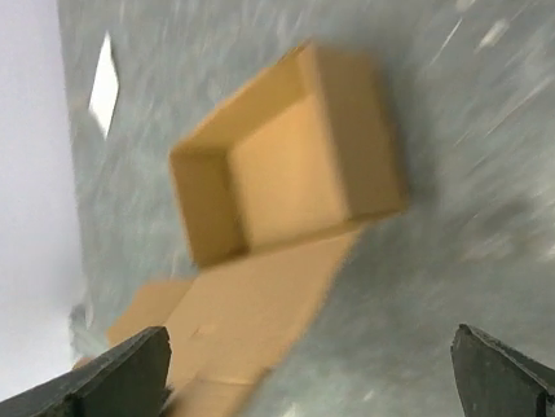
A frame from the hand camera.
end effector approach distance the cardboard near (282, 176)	8.5in
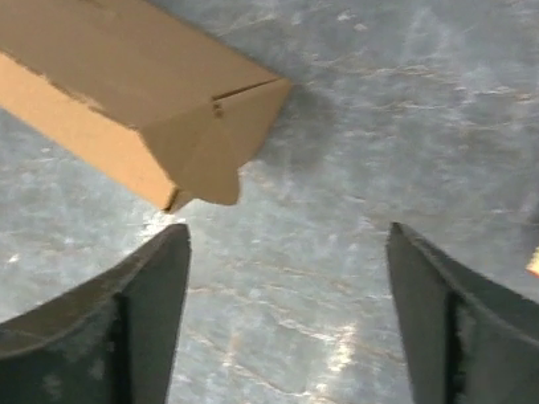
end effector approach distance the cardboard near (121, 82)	2.3in
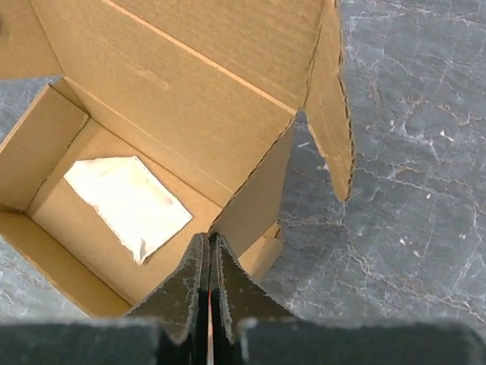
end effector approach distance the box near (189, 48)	2.8in
